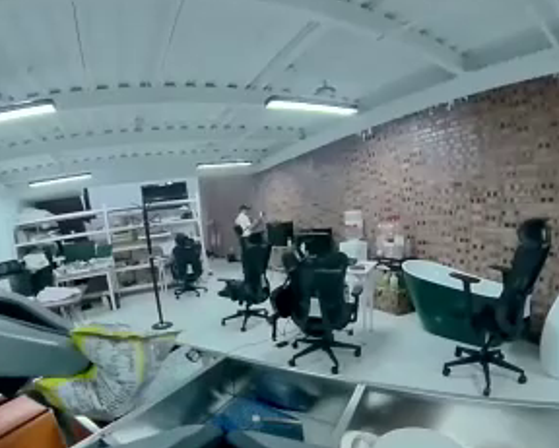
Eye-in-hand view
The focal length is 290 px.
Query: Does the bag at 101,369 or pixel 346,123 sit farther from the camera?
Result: pixel 346,123
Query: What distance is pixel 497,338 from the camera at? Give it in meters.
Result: around 1.928 m
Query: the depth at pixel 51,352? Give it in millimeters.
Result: around 134 mm
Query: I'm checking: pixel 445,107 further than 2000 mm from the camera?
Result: yes
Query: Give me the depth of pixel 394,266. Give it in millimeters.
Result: around 3528 mm
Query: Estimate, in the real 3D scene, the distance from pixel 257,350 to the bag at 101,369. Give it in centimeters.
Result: around 274.4 cm
